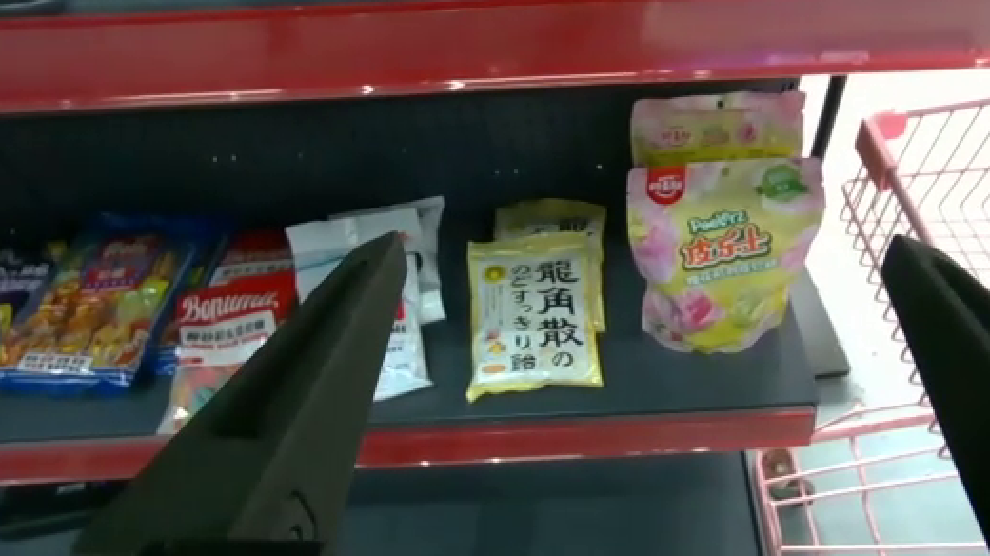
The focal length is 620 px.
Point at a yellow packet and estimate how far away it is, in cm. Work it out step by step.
Pixel: (530, 273)
Edge pixels: (471, 321), (587, 310)
Size in the image = sqrt((587 - 471)**2 + (321 - 310)**2) = 117 px
Real size ~ 12.1 cm
Depth = focal length * real size / size in the image = 620 * 12.1 / 117 = 64.1 cm
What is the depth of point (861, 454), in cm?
115.9
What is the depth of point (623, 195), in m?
0.775
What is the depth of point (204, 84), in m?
0.285
